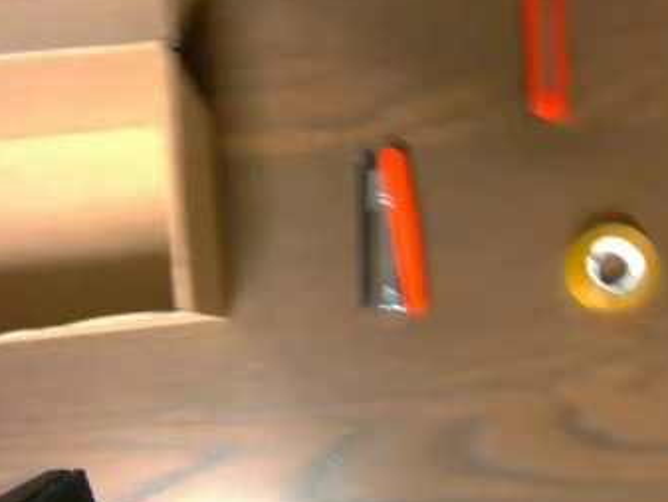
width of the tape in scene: 61 mm.
